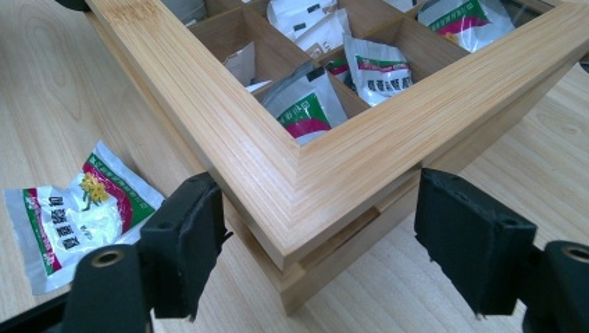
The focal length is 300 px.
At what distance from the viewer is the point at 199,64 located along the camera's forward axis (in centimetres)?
10.1

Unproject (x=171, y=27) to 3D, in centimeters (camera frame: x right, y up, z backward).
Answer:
(-4.7, 5.4, -11.6)

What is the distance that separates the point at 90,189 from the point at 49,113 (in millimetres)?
103

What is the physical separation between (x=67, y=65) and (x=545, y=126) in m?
0.405

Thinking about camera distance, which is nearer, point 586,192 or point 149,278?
point 149,278

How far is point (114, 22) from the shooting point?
0.380 feet

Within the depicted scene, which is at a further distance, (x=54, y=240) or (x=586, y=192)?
(x=586, y=192)

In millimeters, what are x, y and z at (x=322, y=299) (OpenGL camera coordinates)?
(16, -73, -166)

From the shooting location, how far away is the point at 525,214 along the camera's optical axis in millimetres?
191

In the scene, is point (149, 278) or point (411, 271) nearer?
point (149, 278)

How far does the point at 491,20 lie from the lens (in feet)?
0.640

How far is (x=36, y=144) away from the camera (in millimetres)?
225

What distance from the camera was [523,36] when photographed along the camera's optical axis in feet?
0.446

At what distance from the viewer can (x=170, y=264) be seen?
6.4cm

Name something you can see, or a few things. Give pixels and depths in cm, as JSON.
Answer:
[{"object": "loose packet", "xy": [85, 204], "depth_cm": 19.1}, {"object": "box", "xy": [306, 104], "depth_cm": 15.1}]

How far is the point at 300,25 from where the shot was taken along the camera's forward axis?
193mm

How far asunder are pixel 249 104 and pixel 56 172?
19.6 cm

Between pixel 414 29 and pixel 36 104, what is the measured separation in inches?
11.53
